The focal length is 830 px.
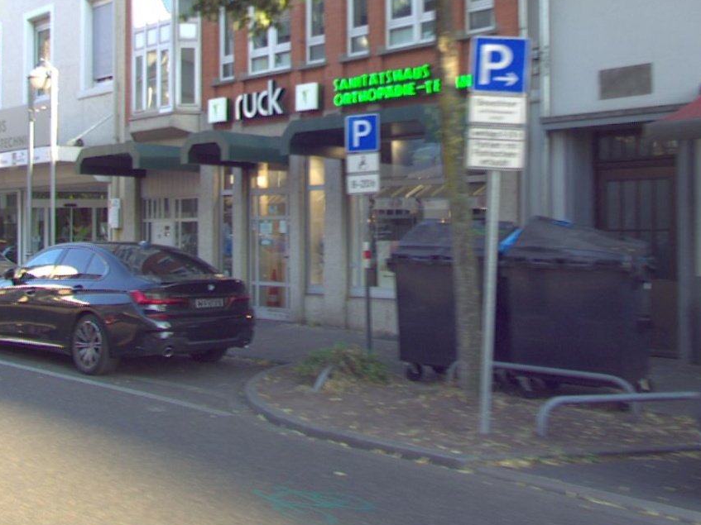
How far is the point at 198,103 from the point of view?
14518 millimetres

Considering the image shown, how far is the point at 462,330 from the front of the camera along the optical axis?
810cm

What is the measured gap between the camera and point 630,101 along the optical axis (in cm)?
961

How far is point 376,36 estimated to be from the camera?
39.3 ft

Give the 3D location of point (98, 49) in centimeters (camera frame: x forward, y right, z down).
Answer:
(1709, -535, -438)

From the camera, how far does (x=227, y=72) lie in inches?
574

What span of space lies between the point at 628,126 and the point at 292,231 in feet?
17.8

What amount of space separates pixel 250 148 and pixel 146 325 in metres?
4.72

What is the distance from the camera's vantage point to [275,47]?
531 inches

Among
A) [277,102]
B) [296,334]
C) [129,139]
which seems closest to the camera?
[296,334]

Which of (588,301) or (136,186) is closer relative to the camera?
(588,301)

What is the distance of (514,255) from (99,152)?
29.2 ft

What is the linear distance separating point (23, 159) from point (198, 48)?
460cm

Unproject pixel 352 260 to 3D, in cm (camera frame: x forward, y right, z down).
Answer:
(1255, 2, -4)

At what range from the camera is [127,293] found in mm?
8394

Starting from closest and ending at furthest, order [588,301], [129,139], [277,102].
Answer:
1. [588,301]
2. [277,102]
3. [129,139]

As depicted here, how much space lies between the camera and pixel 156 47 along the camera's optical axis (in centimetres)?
1482

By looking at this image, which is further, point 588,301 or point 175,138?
point 175,138

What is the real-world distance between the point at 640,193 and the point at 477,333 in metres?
3.19

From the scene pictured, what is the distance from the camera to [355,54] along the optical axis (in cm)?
1233

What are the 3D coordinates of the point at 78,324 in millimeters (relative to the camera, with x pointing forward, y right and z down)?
(9017, -2982, 656)

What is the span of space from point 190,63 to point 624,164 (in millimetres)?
9623

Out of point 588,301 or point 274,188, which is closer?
point 588,301
